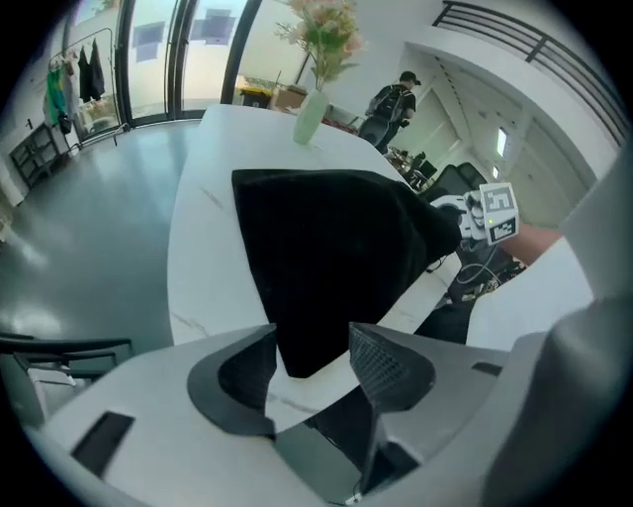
What depth does the camera see point column 338, row 357 at? No need to be exact. Spell it out. Answer: thirteen centimetres
Which has the lower depth value, point column 246, row 121 or point column 260, row 338? Answer: point column 260, row 338
Let me check the distance from point column 260, row 338 to point column 246, row 121. No need to be exact. Spell it out. Answer: forty-six centimetres
